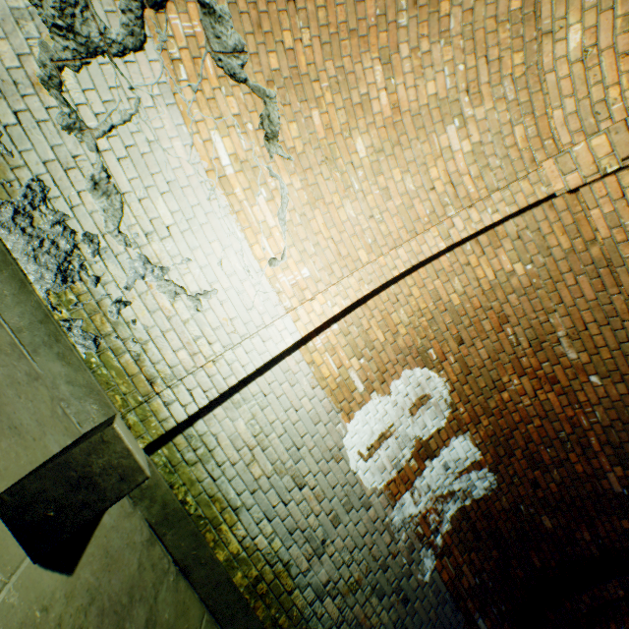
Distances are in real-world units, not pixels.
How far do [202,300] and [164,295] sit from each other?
0.32 metres

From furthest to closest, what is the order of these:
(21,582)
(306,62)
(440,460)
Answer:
(440,460), (306,62), (21,582)

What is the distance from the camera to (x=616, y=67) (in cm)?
246

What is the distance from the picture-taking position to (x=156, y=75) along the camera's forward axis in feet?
8.38

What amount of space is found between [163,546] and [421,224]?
3860mm

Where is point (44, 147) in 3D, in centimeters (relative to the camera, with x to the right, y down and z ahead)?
(-188, -116, 219)

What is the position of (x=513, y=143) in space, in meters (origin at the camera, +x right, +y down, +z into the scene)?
(2.01, -1.72, 3.18)

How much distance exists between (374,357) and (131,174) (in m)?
2.94

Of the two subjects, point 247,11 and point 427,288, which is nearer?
point 247,11

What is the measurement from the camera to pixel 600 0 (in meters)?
2.37

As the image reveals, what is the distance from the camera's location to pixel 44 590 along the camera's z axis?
54.3 inches

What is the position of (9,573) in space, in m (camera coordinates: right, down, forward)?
(-1.23, 1.05, 1.27)

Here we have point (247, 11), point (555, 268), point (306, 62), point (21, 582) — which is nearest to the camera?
point (21, 582)

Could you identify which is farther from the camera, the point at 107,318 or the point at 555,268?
the point at 555,268

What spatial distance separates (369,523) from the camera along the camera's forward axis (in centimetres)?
330

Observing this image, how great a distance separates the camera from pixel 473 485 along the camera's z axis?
3.98 meters

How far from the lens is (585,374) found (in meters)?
3.64

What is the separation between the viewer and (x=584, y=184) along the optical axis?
293 cm

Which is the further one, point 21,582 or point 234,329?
point 234,329

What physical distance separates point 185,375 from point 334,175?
2583 millimetres

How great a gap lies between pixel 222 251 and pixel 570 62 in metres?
3.38

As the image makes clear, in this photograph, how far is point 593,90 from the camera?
2.61m

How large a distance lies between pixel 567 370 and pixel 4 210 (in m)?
5.46
